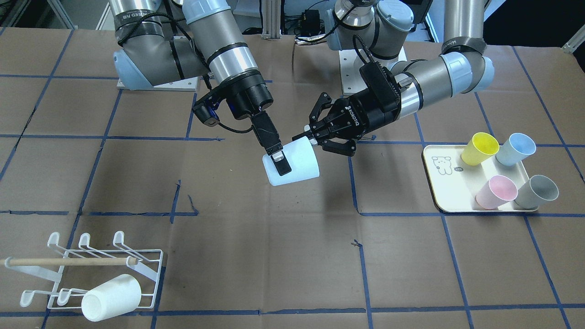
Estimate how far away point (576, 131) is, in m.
1.041
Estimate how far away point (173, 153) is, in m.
0.937
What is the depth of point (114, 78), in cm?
106.7
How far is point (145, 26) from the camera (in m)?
0.576
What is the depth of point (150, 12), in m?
0.586
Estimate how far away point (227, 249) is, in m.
0.801
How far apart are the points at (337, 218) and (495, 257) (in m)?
0.416
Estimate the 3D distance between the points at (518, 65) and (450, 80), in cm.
88.9
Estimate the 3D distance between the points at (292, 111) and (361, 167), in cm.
28.8
